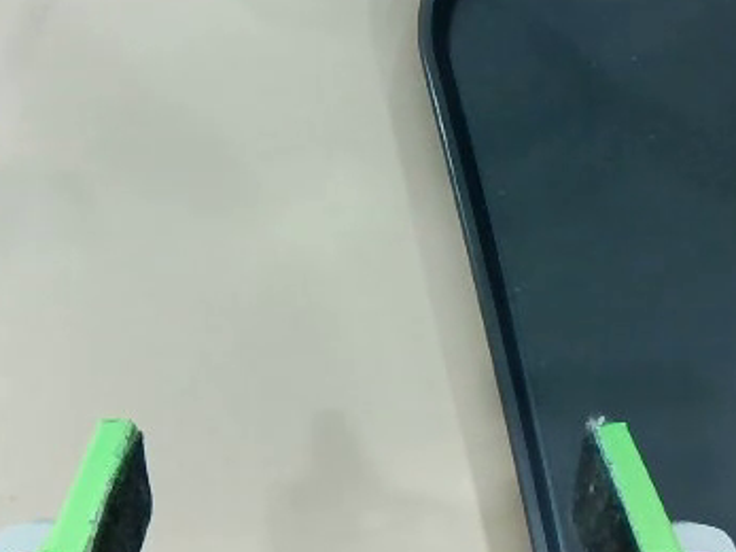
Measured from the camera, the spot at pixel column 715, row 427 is 288 millimeters away.
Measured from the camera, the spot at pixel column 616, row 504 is 108 millimeters away.
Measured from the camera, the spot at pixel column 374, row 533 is 265 millimeters away.
